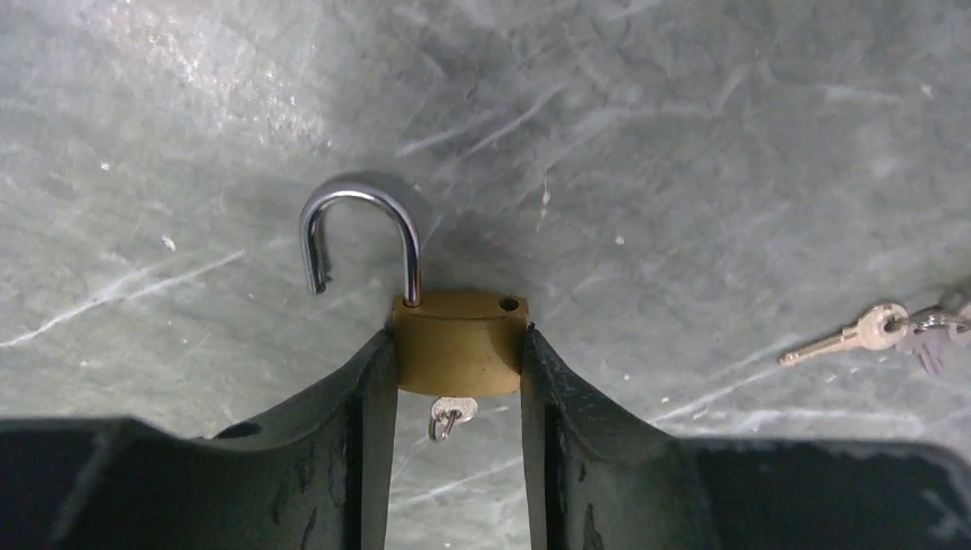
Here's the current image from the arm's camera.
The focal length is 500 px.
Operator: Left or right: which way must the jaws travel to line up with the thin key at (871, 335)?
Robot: Right.
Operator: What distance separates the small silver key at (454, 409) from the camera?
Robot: 16.0 cm.
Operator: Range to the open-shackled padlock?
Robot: 13.2 cm.
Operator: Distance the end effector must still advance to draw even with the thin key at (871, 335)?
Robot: 1.5 cm.
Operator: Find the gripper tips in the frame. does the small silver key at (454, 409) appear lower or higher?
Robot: Lower.
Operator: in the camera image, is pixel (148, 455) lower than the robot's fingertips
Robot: Yes.
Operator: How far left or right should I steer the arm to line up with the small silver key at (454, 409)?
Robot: 0.4 cm to the left.
